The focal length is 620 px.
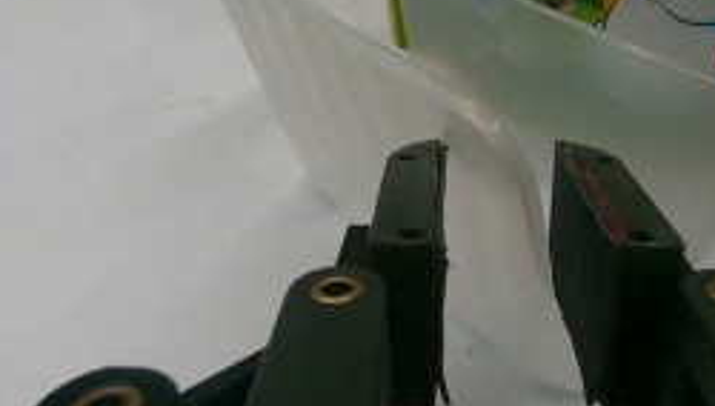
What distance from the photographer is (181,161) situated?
236 mm

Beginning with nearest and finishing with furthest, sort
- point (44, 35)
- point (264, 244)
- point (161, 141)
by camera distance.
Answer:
point (264, 244)
point (161, 141)
point (44, 35)

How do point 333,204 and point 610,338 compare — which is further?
point 333,204

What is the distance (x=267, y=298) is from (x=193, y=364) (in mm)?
26

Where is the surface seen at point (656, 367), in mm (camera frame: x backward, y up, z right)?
(-75, -21, 37)

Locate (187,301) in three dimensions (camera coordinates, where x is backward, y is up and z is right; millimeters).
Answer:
(-193, -29, -49)

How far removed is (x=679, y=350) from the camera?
0.226ft

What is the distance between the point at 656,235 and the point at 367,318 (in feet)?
0.120

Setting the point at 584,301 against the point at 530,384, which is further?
the point at 530,384

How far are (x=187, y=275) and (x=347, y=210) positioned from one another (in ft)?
0.171

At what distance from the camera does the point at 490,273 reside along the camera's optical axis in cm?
13.6

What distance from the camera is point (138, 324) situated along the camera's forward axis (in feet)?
0.623

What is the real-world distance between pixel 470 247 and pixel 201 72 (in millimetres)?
178

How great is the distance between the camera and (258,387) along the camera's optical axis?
59 mm

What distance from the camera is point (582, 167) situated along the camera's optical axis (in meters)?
0.093

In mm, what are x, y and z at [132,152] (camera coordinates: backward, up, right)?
(-244, 19, -83)

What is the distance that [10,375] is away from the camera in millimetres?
186

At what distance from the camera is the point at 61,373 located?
18.3cm

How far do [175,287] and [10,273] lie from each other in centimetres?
5.7

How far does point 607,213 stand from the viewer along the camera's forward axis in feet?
0.259

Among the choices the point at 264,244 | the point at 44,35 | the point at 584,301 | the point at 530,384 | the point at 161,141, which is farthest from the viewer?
the point at 44,35

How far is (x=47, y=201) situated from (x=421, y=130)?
6.59 inches

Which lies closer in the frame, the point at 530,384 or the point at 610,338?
the point at 610,338
